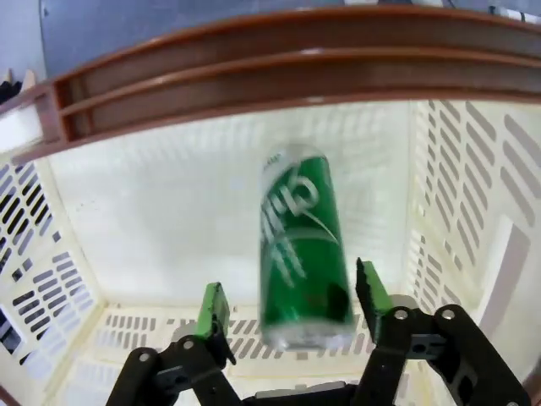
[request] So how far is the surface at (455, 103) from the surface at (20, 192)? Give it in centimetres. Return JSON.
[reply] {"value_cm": 36.5}
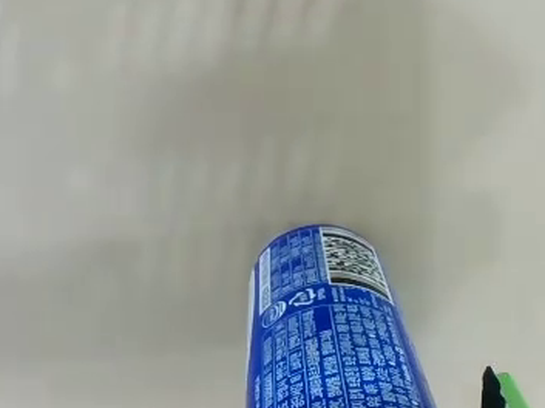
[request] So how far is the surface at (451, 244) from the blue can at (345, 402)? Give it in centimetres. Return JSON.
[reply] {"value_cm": 11.5}
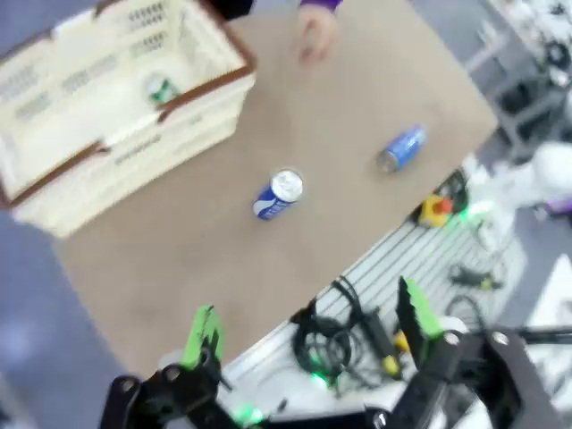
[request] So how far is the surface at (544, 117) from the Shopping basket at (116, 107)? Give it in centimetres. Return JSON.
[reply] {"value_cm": 287.5}
